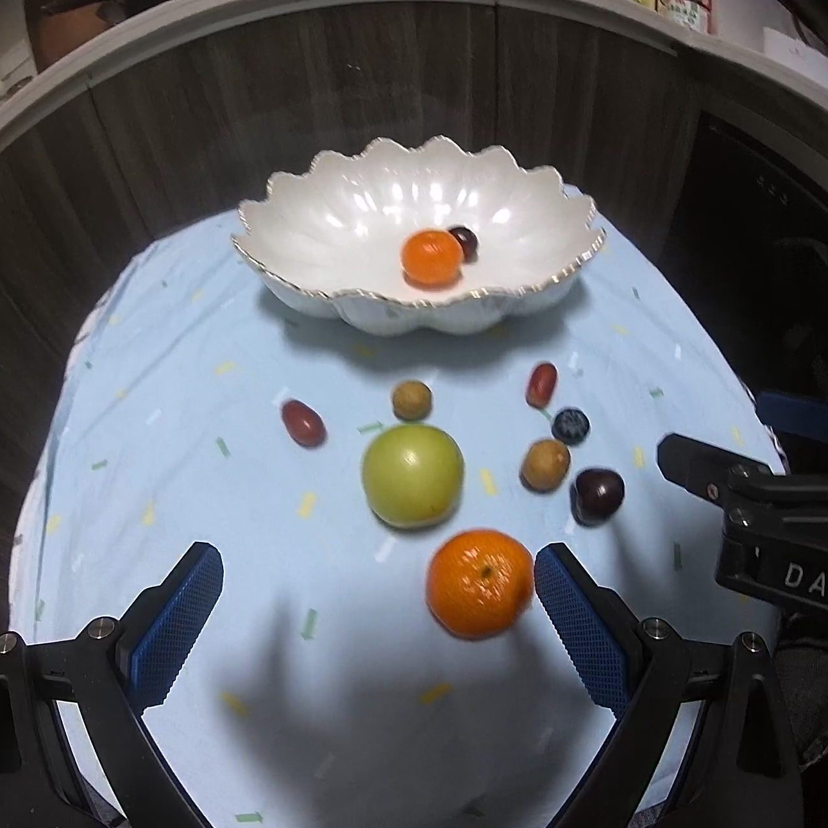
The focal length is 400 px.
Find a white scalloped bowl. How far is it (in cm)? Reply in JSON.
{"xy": [324, 238], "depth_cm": 33.3}
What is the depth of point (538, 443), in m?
0.19
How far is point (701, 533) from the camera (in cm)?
16.4
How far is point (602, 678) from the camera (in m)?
0.06
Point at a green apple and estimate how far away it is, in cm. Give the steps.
Pixel: (413, 467)
Opposite edges: (412, 424), (412, 528)
Span in the image = 528 - 424 = 104 px
Actual span ≈ 4.6 cm
Depth = focal length × actual span / span in the image = 400 × 4.6 / 104 = 17.7 cm
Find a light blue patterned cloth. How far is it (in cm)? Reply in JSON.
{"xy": [349, 716], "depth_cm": 14.4}
